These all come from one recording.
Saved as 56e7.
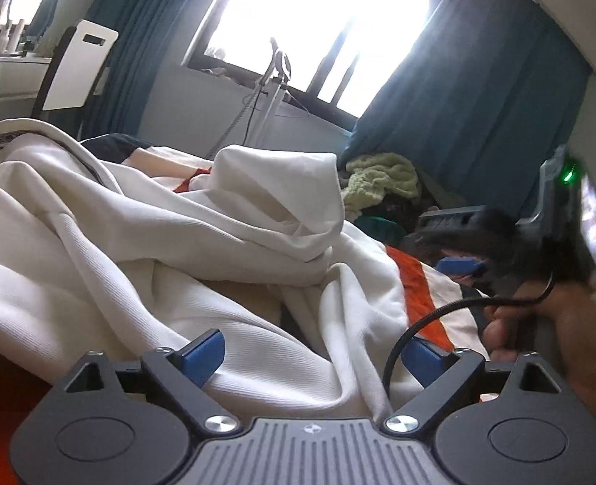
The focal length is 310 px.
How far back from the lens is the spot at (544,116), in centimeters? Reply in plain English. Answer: In camera coordinates, the spot at (544,116) has a depth of 151 centimeters.
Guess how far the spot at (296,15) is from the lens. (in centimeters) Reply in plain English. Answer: From the lens, the spot at (296,15) is about 150 centimeters away.
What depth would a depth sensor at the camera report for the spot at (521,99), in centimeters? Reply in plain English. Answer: The distance from the camera to the spot at (521,99) is 147 centimeters.
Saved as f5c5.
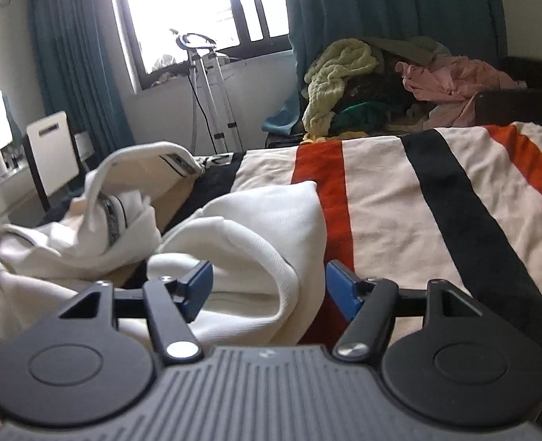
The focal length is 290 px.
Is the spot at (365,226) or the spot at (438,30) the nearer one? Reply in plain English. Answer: Of the spot at (438,30) and the spot at (365,226), the one nearer the lens is the spot at (365,226).
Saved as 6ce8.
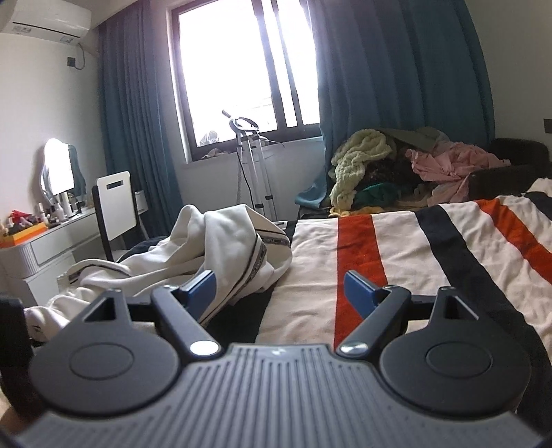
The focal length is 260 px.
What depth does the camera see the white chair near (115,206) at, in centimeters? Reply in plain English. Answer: From the lens, the white chair near (115,206) is about 127 centimeters away.
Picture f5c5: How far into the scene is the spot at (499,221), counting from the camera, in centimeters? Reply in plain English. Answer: Along the camera's viewing axis, the spot at (499,221) is 30 centimeters out.
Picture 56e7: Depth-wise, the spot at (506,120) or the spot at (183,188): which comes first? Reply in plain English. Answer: In the comparison between the spot at (506,120) and the spot at (183,188), the closer to the camera is the spot at (183,188).
